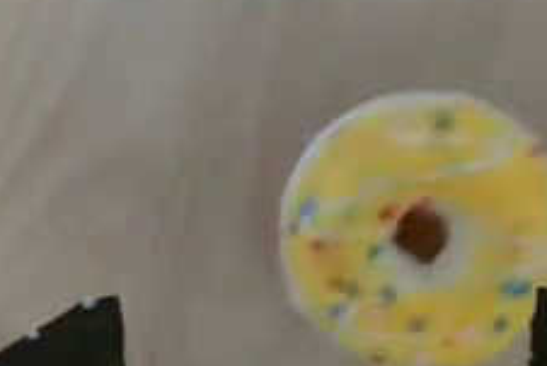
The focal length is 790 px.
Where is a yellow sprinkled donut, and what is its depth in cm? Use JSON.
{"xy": [427, 202], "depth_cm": 13.1}
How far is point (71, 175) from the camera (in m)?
0.155
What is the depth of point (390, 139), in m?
0.131
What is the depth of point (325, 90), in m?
0.147
